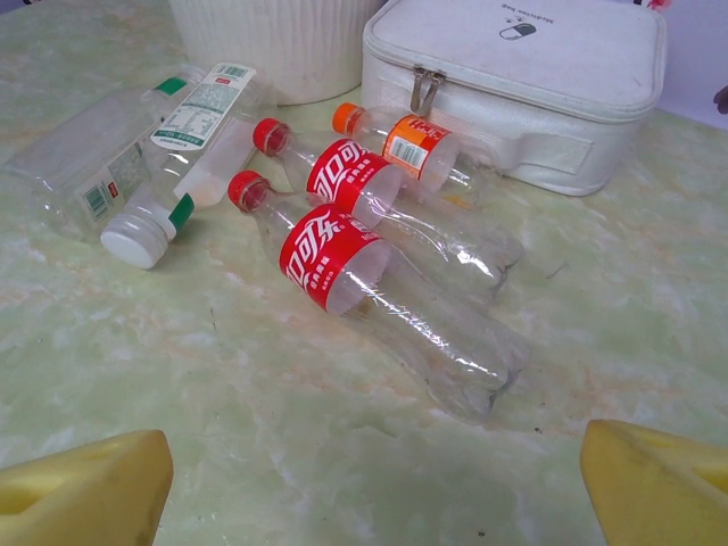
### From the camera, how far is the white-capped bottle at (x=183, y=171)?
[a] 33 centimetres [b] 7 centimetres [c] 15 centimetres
[a] 33 centimetres

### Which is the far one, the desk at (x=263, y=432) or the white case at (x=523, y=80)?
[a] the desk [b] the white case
[b] the white case

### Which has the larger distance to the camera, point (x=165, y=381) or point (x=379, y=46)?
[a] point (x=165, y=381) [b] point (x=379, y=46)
[b] point (x=379, y=46)

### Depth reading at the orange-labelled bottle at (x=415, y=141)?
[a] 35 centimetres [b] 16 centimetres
[a] 35 centimetres

